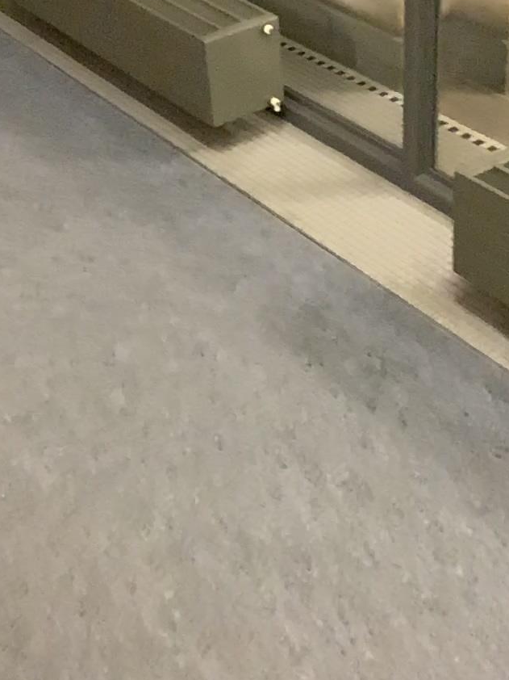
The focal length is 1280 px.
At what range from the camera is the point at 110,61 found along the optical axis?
3.23 m

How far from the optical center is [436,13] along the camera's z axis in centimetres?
309

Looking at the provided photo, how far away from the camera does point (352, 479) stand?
200 centimetres

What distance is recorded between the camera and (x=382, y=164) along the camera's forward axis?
112 inches

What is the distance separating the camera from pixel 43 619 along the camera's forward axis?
182cm

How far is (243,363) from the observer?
7.44 feet

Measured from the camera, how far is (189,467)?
6.74ft

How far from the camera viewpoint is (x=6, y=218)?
2755 mm

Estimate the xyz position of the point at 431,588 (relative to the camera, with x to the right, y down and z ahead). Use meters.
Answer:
(0.25, 0.35, 1.81)

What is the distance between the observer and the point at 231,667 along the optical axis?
1.73 meters
